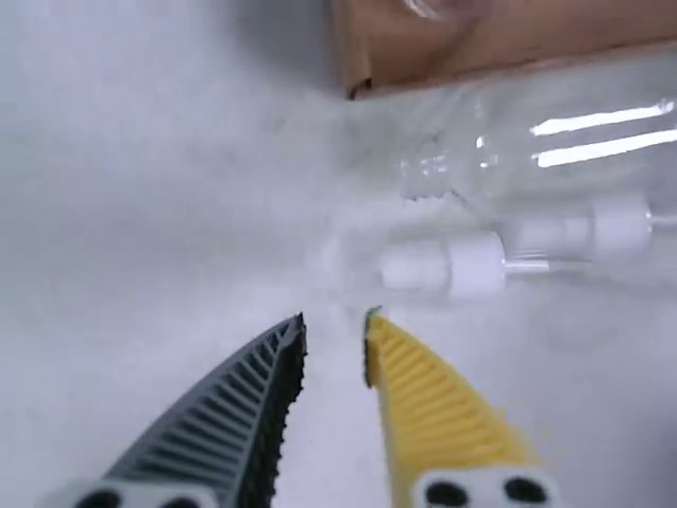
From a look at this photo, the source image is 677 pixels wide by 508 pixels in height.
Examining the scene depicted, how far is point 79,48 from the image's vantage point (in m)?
0.15

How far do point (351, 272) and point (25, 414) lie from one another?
13.1cm

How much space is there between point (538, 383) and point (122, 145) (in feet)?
0.57

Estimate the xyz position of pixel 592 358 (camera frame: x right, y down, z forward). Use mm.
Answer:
(96, 39, 182)

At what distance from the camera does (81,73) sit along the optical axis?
154 millimetres

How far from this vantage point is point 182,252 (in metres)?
0.17

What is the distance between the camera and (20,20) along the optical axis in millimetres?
151

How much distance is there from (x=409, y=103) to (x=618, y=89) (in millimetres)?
71

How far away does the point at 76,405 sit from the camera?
17.6 centimetres

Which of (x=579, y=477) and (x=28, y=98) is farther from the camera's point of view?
(x=579, y=477)

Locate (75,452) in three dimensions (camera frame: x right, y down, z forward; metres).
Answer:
(-0.099, 0.074, 0.180)

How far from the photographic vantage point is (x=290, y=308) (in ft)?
0.56

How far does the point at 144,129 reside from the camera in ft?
0.52

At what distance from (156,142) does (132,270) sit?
0.04 meters

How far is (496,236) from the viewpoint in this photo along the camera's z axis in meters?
0.17

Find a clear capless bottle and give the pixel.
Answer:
(508,148)
